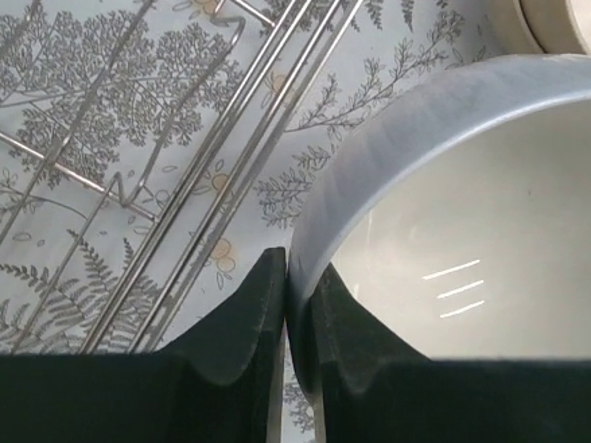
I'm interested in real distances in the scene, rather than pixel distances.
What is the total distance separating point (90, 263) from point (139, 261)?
0.025m

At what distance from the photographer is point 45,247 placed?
0.893 ft

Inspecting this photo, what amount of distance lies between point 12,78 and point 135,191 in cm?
7.9

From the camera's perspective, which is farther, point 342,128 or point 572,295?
point 342,128

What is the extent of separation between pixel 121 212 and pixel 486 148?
19.4 centimetres

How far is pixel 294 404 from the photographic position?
0.319 m

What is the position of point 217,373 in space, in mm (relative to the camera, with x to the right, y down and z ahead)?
(-10, 20, 69)

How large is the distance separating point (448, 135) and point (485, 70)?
25mm

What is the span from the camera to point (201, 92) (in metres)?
0.271

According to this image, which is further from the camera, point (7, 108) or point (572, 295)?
point (7, 108)

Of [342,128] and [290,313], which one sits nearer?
[290,313]

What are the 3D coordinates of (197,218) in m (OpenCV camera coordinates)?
(-0.053, -0.002, 0.284)

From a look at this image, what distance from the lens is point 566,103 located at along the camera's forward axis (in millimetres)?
95

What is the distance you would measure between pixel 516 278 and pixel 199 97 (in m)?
0.177

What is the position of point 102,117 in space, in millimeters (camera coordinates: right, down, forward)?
(-97, -52, 264)

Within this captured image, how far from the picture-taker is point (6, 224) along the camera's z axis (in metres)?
0.265

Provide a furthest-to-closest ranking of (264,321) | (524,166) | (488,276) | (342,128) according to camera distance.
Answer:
(342,128), (488,276), (524,166), (264,321)

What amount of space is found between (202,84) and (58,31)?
0.072 meters

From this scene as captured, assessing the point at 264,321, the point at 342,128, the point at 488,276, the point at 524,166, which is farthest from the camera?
the point at 342,128

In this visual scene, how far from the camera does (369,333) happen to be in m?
0.089

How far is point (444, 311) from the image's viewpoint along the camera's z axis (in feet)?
0.574

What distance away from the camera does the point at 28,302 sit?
27.7cm

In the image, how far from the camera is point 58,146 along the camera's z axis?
0.263 metres
